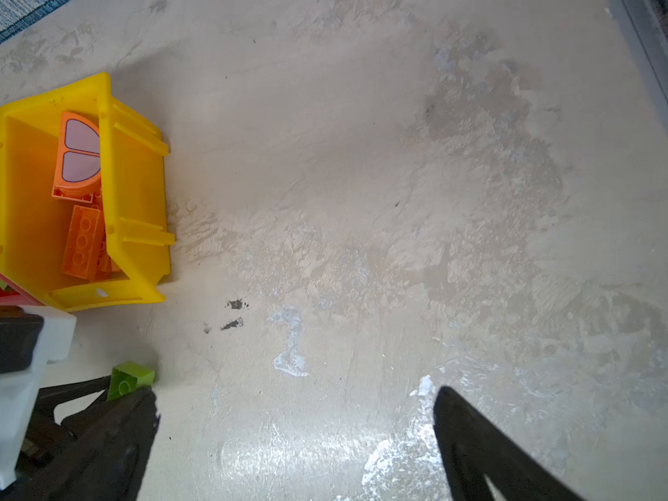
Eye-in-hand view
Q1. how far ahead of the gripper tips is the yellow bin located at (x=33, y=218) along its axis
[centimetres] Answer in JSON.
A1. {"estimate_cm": 18.8}

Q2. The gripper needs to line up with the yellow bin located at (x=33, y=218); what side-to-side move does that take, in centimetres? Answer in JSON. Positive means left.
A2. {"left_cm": 23.8}

